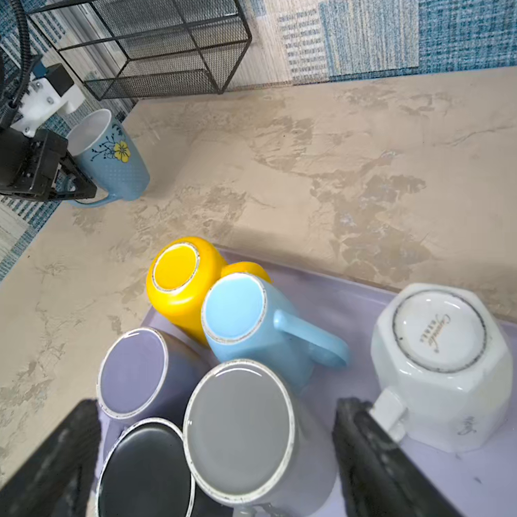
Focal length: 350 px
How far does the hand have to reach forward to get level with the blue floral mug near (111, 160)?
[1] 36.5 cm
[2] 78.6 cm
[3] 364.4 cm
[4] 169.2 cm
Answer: [1]
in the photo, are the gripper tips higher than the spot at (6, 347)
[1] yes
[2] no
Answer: [2]
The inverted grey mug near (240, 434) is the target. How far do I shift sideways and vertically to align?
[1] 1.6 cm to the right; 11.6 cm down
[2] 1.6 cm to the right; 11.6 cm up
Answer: [1]
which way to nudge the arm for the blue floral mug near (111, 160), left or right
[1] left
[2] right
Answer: [1]
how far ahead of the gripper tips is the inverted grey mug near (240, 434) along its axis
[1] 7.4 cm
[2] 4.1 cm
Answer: [1]
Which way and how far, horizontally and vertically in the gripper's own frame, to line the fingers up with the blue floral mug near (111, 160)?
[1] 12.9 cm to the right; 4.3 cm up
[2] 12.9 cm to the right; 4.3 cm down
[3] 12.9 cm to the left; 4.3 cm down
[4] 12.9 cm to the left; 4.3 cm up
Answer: [3]
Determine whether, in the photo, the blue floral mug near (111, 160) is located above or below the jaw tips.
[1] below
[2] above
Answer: [2]
